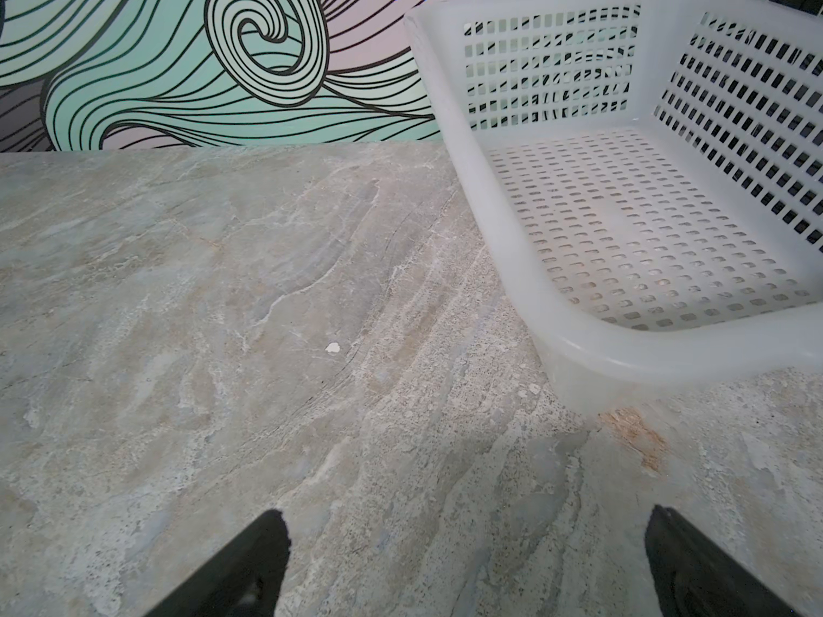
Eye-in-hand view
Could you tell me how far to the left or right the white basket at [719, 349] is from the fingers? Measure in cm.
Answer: 6.9 right
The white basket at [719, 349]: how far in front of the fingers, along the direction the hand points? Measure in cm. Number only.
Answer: 2.2
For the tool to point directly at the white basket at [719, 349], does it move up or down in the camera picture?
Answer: up
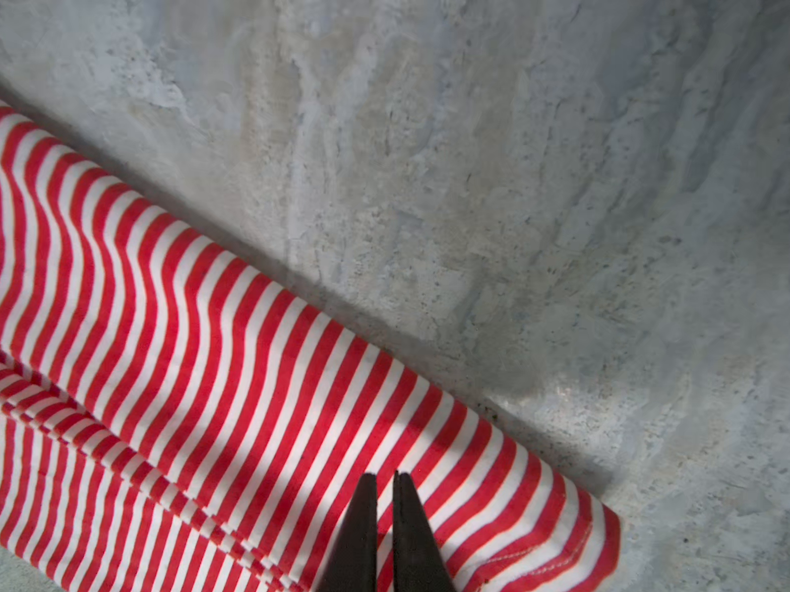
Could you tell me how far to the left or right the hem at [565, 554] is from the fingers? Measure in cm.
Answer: 5.7 right
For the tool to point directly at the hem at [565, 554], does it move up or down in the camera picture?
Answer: down
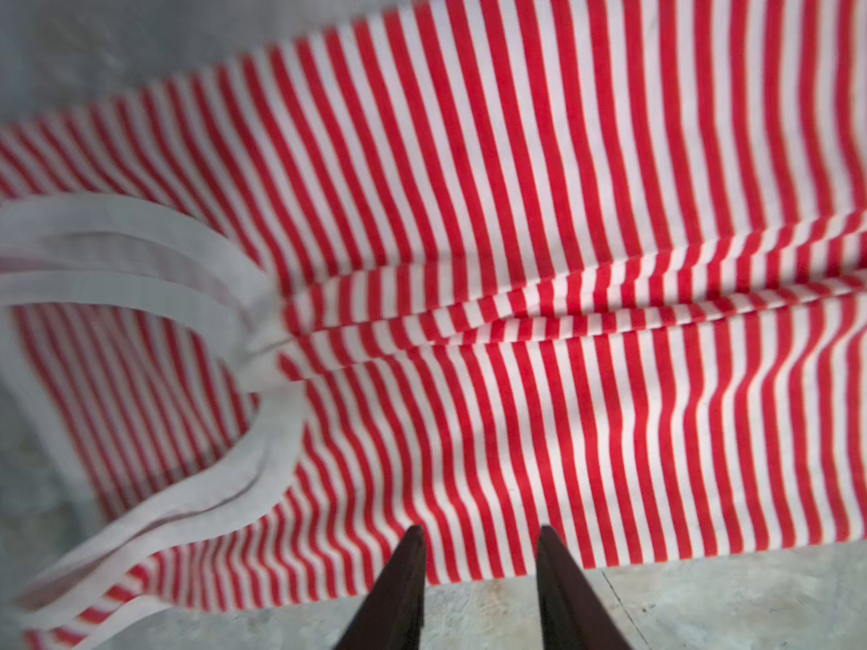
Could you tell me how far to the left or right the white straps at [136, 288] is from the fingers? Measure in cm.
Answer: 14.4 left
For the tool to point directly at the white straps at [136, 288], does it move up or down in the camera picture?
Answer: up
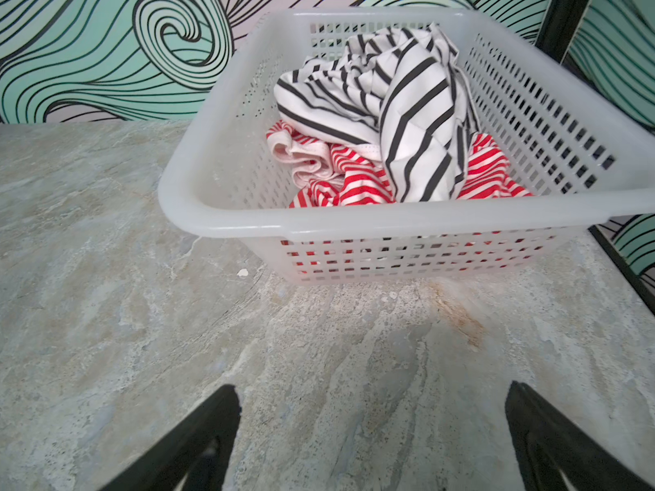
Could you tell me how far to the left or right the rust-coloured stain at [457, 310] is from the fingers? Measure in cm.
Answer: 6.9 right
